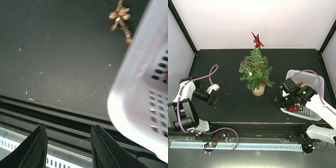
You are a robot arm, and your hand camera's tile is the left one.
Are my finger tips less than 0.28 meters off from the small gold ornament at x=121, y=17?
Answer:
Yes.
